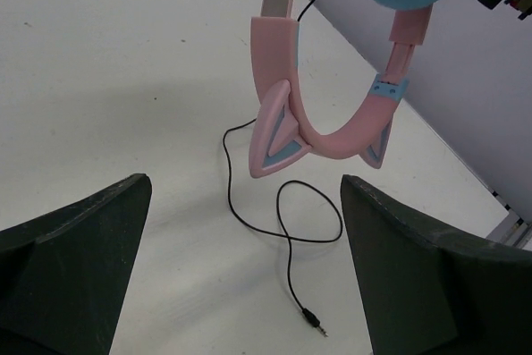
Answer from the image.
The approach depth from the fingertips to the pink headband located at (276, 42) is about 0.071 m.
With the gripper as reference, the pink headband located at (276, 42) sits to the right.
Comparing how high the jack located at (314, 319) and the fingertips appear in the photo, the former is lower.
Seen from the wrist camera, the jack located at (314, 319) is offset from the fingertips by 0.063 m right.
